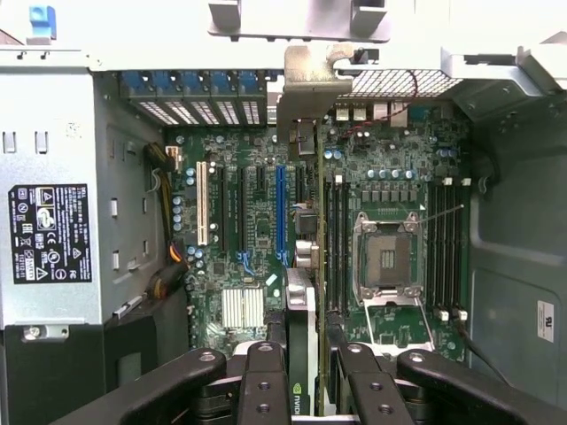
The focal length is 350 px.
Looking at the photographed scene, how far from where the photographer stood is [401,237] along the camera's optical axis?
1.236 ft

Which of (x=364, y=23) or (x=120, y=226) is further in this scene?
(x=364, y=23)

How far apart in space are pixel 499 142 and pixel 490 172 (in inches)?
1.20

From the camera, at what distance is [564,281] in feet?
0.854

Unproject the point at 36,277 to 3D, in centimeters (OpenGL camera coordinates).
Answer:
(-16.0, -4.0, -22.5)

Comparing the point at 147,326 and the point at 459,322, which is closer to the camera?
the point at 147,326

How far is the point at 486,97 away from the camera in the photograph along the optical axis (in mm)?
285

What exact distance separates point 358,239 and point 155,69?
0.832ft

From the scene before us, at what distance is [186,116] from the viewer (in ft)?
1.050

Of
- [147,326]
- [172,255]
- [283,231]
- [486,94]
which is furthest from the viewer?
[283,231]

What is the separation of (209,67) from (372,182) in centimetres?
21.9

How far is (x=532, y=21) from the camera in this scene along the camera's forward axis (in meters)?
0.392

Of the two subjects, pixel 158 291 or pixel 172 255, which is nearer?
pixel 158 291

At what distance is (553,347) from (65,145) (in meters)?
0.386

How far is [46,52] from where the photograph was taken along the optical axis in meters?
0.219

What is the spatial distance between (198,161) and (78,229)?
152 millimetres

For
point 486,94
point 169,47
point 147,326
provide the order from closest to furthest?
point 169,47, point 147,326, point 486,94

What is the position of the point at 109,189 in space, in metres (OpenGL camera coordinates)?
(-0.122, 0.020, -0.243)

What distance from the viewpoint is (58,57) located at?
21.8cm

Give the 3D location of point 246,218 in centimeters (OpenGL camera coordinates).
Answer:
(-3.8, -0.1, -37.1)

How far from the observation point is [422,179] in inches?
14.79

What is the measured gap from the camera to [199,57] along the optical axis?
217 mm

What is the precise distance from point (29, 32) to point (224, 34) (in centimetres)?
20.0
